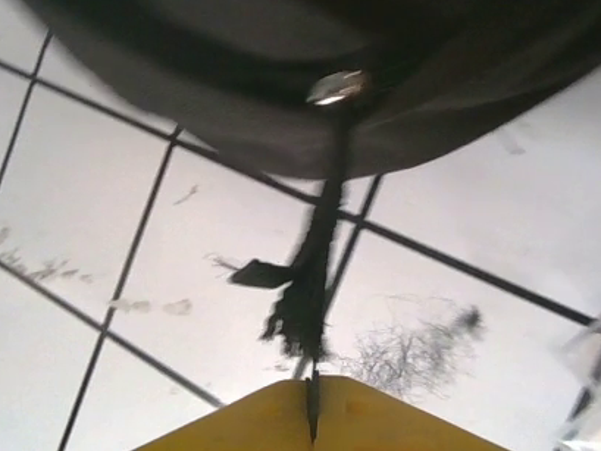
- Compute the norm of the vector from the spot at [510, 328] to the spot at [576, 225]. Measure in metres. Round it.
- The actual distance between the spot at [510, 328] and the spot at [576, 225] is close to 0.04 m.
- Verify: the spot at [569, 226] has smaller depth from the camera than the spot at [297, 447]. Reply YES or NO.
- NO
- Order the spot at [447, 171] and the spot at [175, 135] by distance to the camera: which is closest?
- Comparing the spot at [447, 171] with the spot at [175, 135], the nearer to the camera is the spot at [447, 171].
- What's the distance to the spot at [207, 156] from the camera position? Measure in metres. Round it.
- In this image, the depth of the spot at [207, 156] is roughly 0.27 m.
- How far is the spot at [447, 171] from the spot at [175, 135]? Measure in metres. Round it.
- The distance from the spot at [447, 171] to the spot at [175, 135] is 0.13 m.
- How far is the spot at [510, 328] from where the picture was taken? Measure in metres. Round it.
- In camera coordinates, the spot at [510, 328] has a depth of 0.21 m.
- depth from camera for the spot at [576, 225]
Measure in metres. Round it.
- From the lens, the spot at [576, 225] is about 0.21 m away.
